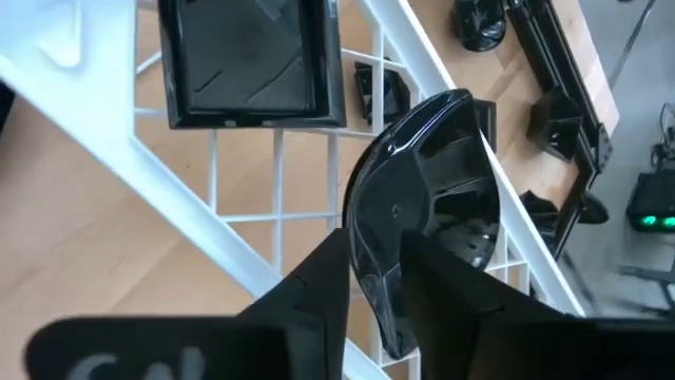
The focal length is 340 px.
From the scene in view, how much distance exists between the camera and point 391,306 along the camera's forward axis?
0.124 m

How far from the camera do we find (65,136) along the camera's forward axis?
0.209 meters

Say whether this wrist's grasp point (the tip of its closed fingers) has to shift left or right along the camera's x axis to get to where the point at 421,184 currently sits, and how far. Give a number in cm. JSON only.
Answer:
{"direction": "right", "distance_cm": 2.1}

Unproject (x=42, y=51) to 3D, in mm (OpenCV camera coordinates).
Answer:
(-82, -39, 94)

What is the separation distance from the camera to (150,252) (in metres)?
0.235

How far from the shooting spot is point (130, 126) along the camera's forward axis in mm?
107

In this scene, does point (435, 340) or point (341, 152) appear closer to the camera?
point (435, 340)

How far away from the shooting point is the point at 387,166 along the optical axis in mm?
122

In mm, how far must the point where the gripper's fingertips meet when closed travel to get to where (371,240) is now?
11

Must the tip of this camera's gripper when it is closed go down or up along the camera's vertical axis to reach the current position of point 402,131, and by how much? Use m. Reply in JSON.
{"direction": "up", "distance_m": 0.040}

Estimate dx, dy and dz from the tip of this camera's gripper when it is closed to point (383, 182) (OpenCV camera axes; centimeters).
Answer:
(0.6, -2.1, 1.3)

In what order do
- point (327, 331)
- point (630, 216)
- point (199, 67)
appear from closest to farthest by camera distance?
point (327, 331)
point (199, 67)
point (630, 216)

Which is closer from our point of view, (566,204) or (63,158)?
(63,158)

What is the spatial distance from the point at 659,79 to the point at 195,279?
4.330 m

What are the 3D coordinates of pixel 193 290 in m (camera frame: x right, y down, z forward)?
(-0.106, 0.074, 0.250)

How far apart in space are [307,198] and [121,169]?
0.205m

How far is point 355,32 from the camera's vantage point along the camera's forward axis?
327 millimetres

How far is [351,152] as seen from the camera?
1.073 ft

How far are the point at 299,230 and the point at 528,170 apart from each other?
0.368m

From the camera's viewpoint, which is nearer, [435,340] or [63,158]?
[435,340]

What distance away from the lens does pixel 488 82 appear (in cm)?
44.0

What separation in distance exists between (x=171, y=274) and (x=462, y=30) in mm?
389

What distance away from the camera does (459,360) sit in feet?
0.211

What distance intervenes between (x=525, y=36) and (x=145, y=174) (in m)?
0.533

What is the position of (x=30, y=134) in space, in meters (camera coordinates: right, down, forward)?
(-0.182, -0.032, 0.200)

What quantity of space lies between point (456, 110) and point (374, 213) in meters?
0.052

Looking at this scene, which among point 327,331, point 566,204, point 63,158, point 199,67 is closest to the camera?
point 327,331
